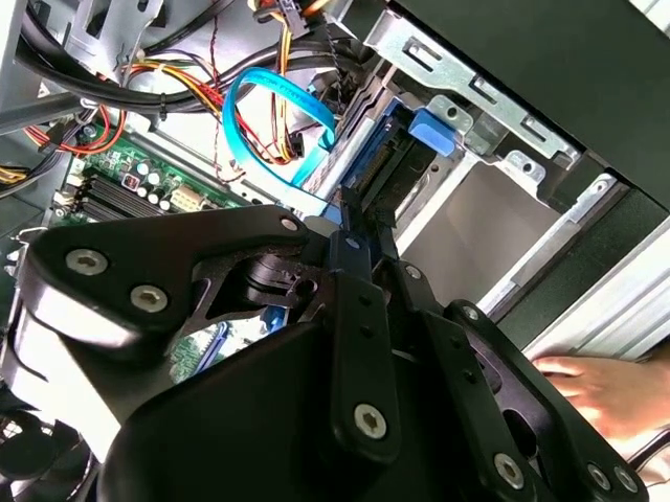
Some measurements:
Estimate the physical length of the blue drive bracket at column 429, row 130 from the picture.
1.8cm

